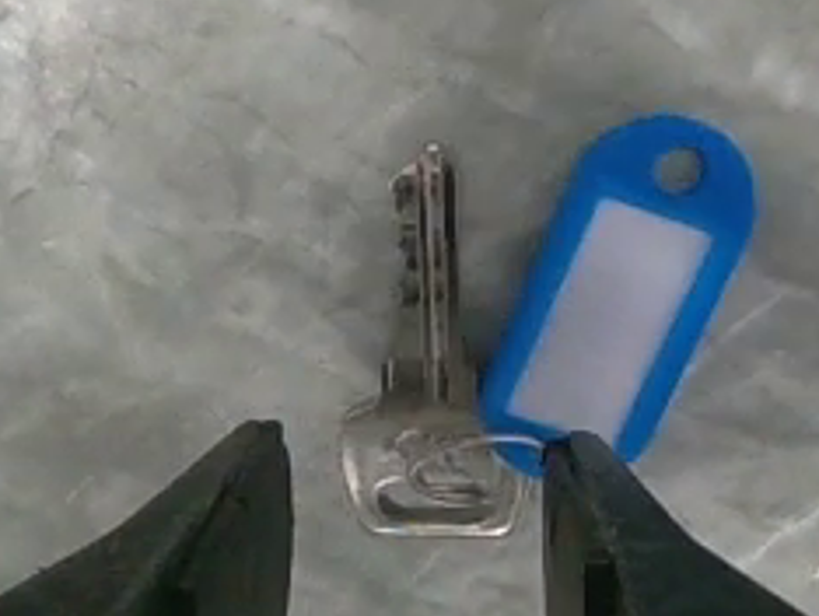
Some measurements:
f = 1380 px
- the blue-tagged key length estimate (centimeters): 5
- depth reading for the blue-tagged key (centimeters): 16
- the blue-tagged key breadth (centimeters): 2
